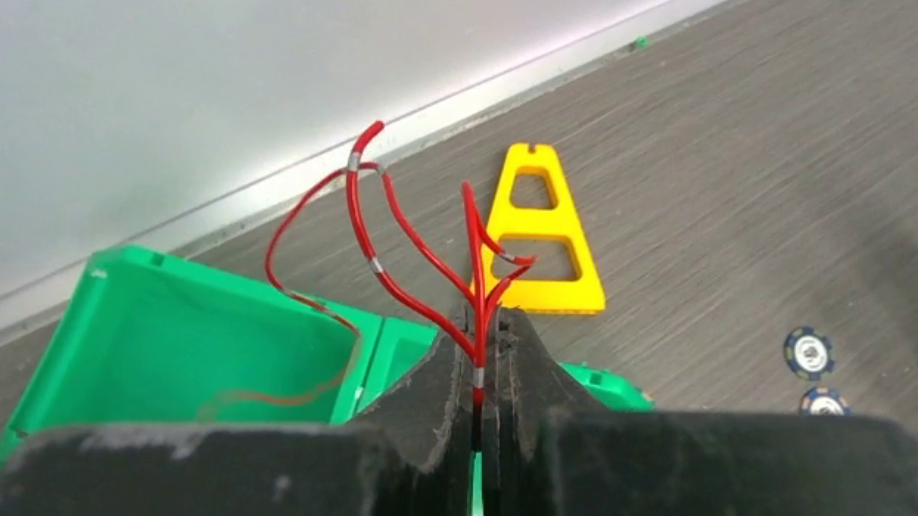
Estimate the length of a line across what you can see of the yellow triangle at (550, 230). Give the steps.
Real size ≈ 6.1 cm
Endpoints: (496, 241), (580, 224)
Size in pixels = √((580 - 496)² + (241 - 224)²) = 86 px
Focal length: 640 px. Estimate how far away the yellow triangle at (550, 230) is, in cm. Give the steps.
Depth = focal length · real size / size in pixels = 640 · 6.1 / 86 = 45.4 cm
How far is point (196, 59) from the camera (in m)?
0.318
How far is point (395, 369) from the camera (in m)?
0.354
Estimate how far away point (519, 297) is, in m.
0.436
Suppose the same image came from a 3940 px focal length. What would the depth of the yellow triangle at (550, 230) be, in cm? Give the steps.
Depth = focal length · real size / size in pixels = 3940 · 6.1 / 86 = 279.5 cm
